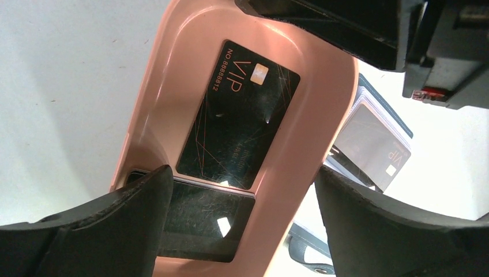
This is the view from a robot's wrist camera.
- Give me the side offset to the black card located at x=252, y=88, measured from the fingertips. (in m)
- 0.006 m to the right.
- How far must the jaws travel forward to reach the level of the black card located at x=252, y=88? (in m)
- Approximately 0.037 m.
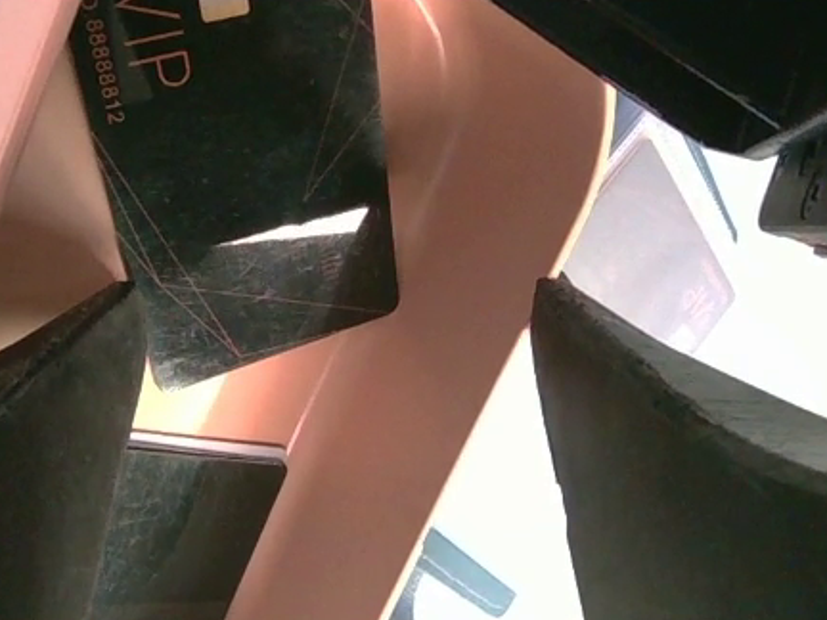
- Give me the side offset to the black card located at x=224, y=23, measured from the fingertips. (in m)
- 0.018 m to the left.
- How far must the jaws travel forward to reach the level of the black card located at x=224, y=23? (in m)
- Approximately 0.031 m.
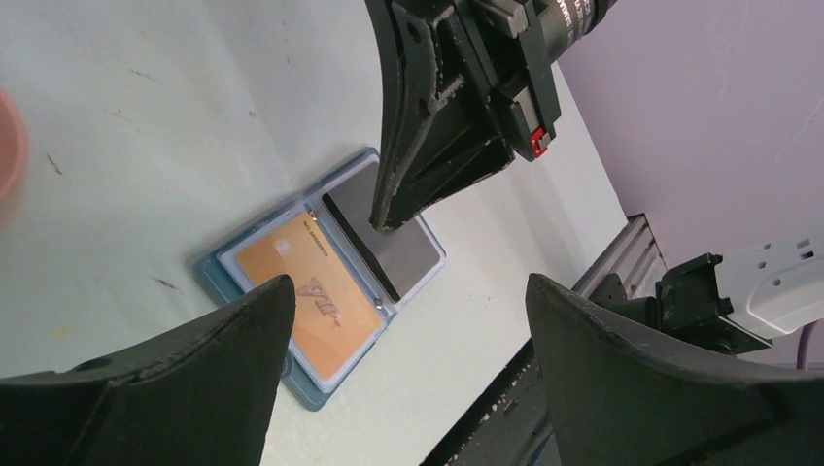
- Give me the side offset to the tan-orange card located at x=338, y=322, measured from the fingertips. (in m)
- 0.043 m to the left.
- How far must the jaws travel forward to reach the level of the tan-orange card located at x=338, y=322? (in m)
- Approximately 0.036 m.
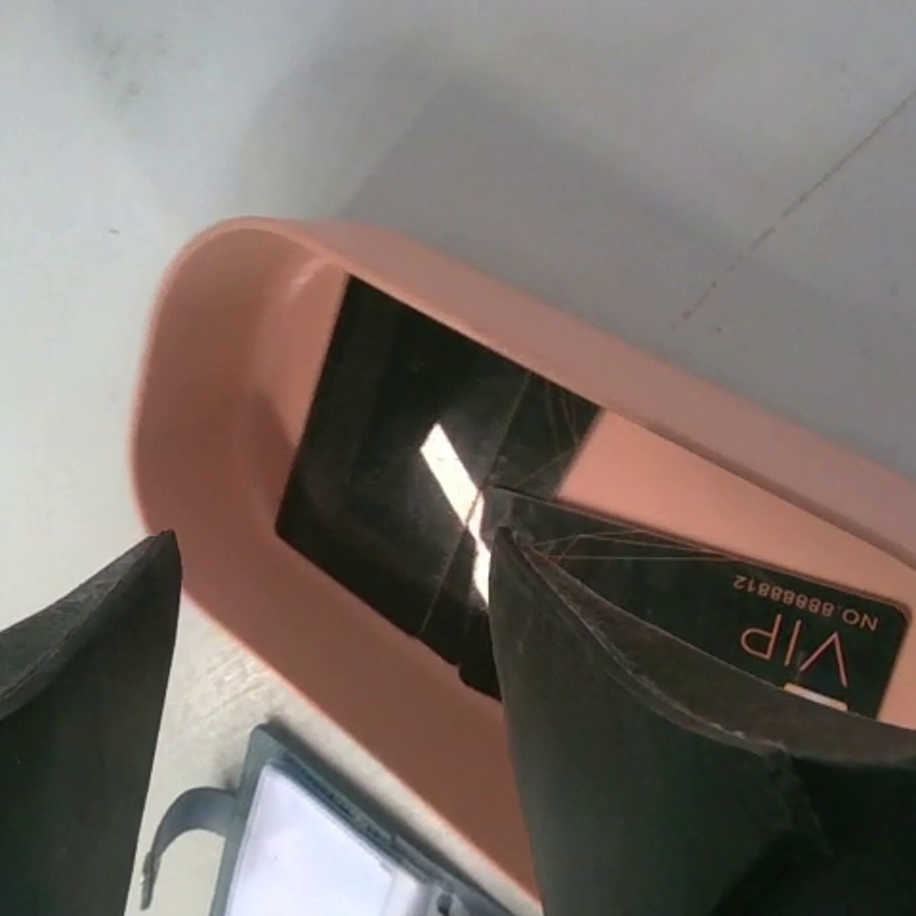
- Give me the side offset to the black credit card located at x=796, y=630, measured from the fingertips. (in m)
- 0.090 m to the right.
